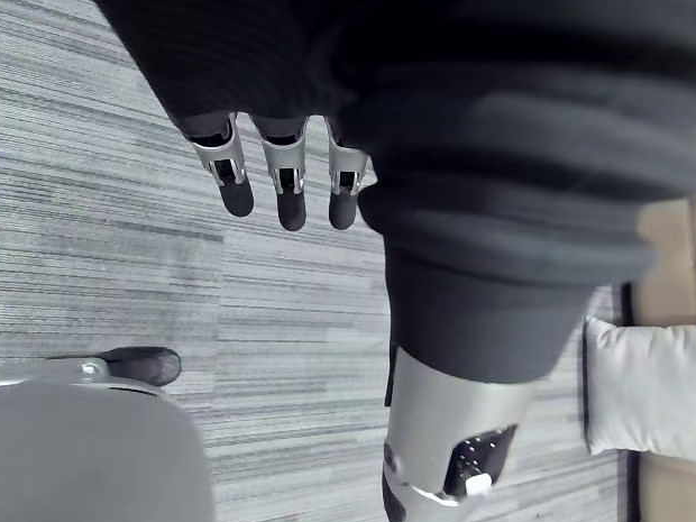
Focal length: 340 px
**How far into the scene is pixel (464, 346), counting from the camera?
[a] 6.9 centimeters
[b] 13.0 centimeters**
[a]

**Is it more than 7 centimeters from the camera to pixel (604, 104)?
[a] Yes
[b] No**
[b]

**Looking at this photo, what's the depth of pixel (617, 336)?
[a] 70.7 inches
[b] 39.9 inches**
[b]

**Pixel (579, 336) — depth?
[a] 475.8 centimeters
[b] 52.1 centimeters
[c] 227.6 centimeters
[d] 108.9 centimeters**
[d]

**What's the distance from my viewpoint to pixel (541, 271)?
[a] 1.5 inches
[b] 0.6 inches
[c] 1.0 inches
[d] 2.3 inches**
[d]

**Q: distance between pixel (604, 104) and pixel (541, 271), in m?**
0.027 meters

